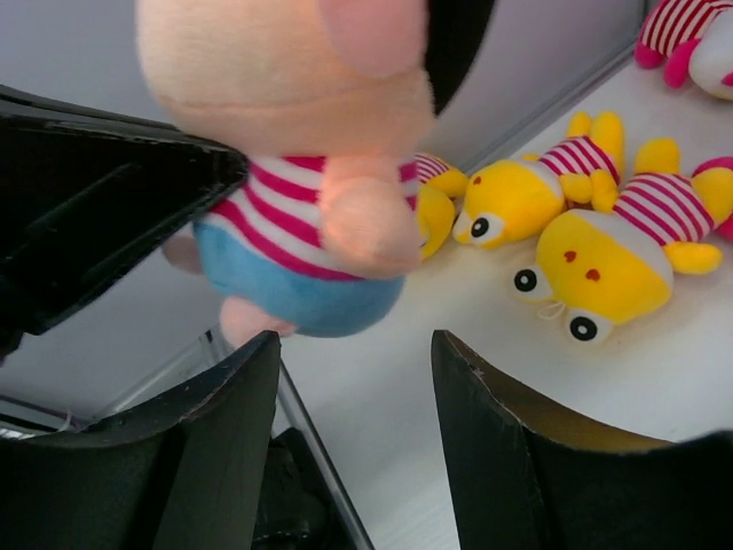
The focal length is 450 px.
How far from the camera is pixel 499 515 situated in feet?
0.26

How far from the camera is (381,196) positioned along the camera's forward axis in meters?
0.12

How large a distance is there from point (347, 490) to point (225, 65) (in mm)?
436

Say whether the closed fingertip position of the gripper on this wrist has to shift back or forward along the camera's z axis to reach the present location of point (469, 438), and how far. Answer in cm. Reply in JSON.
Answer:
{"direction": "back", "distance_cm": 4.8}

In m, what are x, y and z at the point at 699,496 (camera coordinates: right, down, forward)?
(0.028, 0.018, 0.038)

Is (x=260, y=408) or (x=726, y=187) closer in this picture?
(x=260, y=408)

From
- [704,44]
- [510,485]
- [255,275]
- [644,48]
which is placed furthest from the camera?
[644,48]

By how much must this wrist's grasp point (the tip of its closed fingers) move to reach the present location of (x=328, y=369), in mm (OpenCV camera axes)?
(-42, 88, 386)

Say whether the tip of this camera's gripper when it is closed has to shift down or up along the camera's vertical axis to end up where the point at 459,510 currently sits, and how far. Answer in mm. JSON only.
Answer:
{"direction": "down", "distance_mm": 36}

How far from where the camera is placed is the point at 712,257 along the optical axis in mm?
374

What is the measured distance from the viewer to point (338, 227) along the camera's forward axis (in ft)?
0.40

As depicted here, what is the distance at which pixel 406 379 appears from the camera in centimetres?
48.9

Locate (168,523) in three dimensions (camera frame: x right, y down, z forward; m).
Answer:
(-0.029, 0.036, 0.065)

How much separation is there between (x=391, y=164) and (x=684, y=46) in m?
0.55

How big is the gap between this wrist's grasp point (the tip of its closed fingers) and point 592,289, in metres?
0.31

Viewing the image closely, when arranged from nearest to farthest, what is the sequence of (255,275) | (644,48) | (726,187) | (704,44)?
(255,275)
(726,187)
(704,44)
(644,48)

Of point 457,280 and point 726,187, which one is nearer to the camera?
point 726,187

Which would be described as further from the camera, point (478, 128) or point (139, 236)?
point (478, 128)

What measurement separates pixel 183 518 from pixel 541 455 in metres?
0.06

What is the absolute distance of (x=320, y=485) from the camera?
1.506ft

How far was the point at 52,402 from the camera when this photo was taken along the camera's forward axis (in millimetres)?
582

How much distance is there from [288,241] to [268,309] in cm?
2.5

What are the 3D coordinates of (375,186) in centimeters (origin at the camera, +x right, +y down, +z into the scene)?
(0.2, -2.6, 12.4)

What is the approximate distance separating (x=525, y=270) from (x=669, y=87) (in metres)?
0.33

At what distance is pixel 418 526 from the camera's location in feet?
1.34

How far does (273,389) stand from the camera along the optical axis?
13.6cm

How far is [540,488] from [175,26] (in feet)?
0.39
